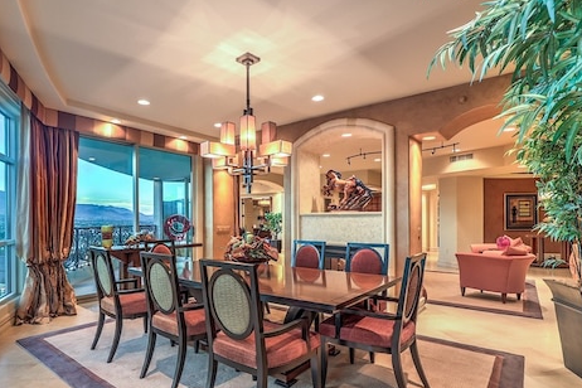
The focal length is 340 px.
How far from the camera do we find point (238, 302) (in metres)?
1.96

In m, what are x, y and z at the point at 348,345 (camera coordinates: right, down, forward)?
(0.38, 1.06, 2.37)

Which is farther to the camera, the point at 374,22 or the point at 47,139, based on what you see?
the point at 47,139

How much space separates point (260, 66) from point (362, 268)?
7.40ft

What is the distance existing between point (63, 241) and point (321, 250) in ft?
11.2

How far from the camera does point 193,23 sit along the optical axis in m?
2.67

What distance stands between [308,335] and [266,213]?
13.2 meters

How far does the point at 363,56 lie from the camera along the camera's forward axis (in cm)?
343

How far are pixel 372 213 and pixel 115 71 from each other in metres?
3.63

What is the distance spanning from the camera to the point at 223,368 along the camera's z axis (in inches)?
107

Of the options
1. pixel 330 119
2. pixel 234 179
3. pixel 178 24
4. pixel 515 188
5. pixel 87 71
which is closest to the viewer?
pixel 178 24

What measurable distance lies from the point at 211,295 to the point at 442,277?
22.7 feet

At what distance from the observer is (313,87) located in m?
4.16

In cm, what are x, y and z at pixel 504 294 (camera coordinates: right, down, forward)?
(317, 153, 549)

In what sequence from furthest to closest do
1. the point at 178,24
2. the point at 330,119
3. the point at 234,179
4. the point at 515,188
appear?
1. the point at 515,188
2. the point at 234,179
3. the point at 330,119
4. the point at 178,24

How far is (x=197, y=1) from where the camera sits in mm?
2419

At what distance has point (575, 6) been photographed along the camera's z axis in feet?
3.04

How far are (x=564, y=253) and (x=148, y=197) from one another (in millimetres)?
10164

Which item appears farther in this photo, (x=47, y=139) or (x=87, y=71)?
(x=47, y=139)

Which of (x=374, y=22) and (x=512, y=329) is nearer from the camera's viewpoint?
(x=374, y=22)

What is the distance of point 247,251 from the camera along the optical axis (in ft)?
9.68

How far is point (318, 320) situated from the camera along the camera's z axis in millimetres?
2740

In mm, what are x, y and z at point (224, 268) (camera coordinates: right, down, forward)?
(-402, 449, 1972)
